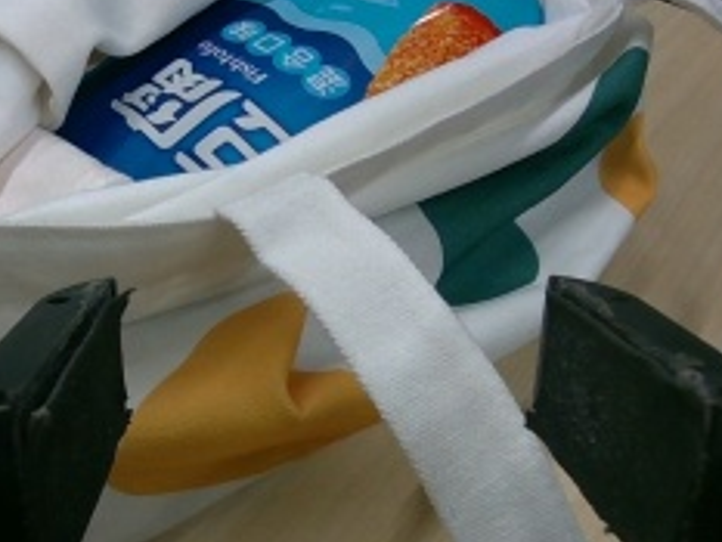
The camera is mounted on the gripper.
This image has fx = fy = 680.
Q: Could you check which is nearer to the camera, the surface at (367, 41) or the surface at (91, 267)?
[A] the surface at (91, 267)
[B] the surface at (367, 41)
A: A
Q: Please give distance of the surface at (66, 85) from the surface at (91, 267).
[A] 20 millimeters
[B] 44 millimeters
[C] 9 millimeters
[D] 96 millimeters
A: D
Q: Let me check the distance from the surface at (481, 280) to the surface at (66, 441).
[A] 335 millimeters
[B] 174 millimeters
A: B
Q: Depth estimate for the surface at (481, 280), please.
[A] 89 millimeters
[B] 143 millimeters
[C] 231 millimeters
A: C
